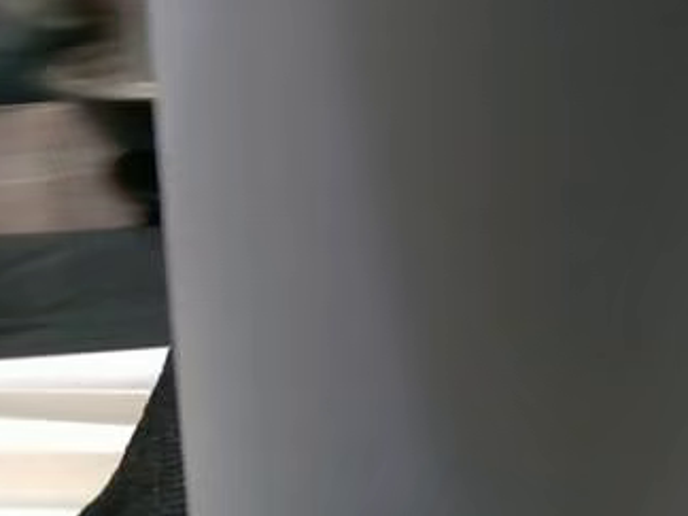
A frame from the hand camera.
i need the depth for point (674, 149)
(Unit: m)

0.045 metres

I'd like the distance from the camera to point (300, 149). (Unit: m)

0.049 metres

Under 0.074 metres from the camera, point (255, 408)? (yes/no)

yes

Tell me which of point (642, 274) and point (32, 442) is more distant from the lens.

point (32, 442)

